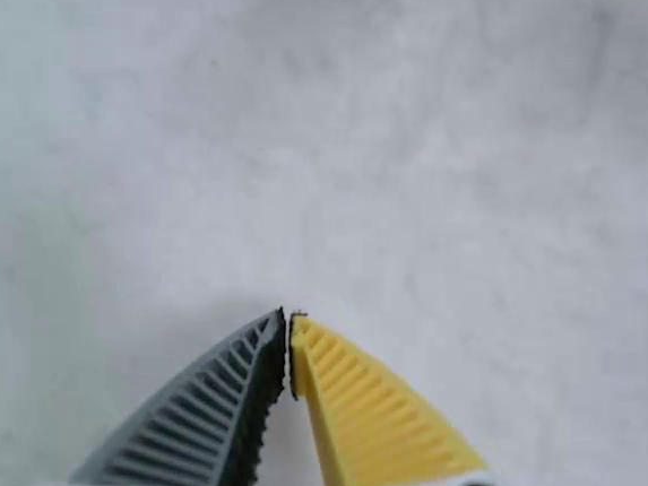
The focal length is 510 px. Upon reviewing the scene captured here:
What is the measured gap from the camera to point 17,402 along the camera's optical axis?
0.145m

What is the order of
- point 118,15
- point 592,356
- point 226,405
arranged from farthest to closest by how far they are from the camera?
point 118,15 → point 592,356 → point 226,405

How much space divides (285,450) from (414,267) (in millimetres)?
59

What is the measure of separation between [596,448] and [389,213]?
0.076m

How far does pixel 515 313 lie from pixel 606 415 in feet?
0.104

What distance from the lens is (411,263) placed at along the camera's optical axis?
135 millimetres

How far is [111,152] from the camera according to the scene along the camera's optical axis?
0.153 meters

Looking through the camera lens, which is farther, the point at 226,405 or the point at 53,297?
the point at 53,297

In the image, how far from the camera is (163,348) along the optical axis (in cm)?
14.2

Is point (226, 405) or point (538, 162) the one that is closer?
point (226, 405)

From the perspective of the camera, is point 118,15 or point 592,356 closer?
point 592,356

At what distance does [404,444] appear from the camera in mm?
89

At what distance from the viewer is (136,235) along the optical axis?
0.148m

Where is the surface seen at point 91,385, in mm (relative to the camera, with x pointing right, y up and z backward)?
(-66, -40, -144)

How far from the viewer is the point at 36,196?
15.4 cm

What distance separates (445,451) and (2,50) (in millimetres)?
174

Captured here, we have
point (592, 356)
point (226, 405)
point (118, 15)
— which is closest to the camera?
point (226, 405)

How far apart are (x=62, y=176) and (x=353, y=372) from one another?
10.7 centimetres

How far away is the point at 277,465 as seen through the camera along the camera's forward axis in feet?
0.434

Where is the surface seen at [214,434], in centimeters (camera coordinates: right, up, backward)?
(-1.9, -3.4, -8.9)

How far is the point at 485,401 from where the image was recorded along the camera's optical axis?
0.421 feet

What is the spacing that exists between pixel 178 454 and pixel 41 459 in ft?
0.264

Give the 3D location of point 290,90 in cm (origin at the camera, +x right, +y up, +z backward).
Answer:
(-1.0, 4.4, -14.7)
